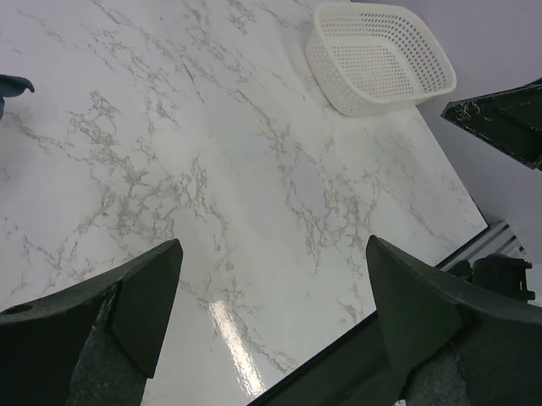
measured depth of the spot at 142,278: 4 inches
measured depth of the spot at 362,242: 23 inches
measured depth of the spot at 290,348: 18 inches
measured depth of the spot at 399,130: 29 inches
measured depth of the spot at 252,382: 17 inches
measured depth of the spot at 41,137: 17 inches
